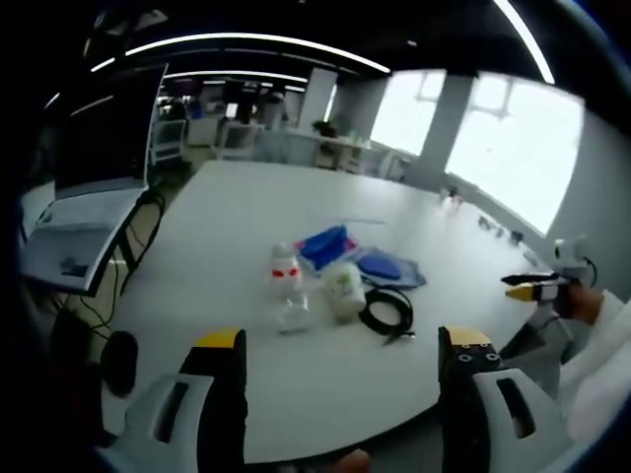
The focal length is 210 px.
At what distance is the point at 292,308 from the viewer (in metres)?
0.34

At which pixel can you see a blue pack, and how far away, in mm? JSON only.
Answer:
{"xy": [325, 244], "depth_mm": 452}

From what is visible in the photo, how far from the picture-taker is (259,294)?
0.34 metres

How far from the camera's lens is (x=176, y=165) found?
216.6 cm

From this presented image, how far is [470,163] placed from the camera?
2.26 meters

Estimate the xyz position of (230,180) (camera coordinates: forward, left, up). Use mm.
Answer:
(741, 423, 247)

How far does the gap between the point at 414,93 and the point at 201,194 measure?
4.06 m

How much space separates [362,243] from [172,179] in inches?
117.52

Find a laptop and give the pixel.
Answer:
[84, 212]

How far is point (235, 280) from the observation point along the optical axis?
1.157ft

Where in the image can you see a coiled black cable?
[385,311]

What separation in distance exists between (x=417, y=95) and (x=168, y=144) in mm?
4060

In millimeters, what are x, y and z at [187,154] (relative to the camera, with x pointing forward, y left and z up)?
(3261, 3065, 1826)

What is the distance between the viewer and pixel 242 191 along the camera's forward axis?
26.68 inches

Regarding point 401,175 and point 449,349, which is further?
point 401,175

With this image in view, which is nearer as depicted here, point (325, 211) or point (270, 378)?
point (270, 378)

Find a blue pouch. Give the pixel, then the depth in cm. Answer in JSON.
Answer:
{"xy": [386, 267], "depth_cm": 48.9}

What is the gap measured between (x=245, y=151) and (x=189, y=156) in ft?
8.60

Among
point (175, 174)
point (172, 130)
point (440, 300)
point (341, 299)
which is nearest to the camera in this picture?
point (341, 299)

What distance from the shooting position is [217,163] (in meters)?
0.91

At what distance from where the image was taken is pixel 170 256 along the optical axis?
33.9 centimetres

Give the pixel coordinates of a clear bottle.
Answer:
(287,287)

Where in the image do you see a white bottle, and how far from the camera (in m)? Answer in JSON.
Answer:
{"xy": [345, 289], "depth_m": 0.336}
